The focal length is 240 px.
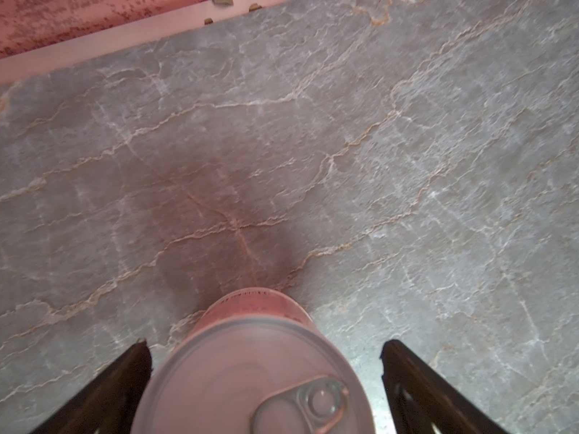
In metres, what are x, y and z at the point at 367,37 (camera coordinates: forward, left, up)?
(0.168, -0.051, 0.112)

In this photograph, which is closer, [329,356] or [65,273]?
[329,356]

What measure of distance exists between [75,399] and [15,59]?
0.20 meters

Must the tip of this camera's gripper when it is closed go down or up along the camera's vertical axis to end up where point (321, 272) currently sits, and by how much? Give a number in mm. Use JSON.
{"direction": "up", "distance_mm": 20}

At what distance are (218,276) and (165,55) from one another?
0.443 feet

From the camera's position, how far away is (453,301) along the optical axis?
153 mm

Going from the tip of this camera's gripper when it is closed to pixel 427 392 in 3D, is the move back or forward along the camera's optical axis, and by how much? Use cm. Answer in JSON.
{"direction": "back", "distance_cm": 2.1}

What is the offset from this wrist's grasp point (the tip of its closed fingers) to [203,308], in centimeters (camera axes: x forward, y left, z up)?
(3.8, 3.9, 0.2)

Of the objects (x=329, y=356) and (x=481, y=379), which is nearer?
(x=329, y=356)

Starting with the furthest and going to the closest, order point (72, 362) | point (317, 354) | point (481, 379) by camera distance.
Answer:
point (481, 379) > point (72, 362) > point (317, 354)

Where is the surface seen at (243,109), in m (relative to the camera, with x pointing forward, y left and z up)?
(0.150, 0.029, 0.063)

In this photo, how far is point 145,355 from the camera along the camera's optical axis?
0.289 feet

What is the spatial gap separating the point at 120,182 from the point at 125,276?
0.05m

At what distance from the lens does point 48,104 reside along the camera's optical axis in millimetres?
135

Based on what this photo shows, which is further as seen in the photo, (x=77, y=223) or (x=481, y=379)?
(x=481, y=379)

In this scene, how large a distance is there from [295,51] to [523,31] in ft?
0.52

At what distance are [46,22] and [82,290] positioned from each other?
16.5 cm

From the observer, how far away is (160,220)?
135mm

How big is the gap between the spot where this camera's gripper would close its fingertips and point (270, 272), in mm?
49

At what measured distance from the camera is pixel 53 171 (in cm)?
13.0

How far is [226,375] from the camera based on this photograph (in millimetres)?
74

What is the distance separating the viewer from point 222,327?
3.02 inches

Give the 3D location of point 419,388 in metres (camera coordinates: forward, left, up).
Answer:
(0.078, -0.038, -0.048)

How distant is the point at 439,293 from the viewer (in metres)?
0.15

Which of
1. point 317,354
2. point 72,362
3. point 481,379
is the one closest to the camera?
point 317,354

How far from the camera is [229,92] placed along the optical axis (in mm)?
151

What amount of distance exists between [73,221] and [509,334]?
0.851ft
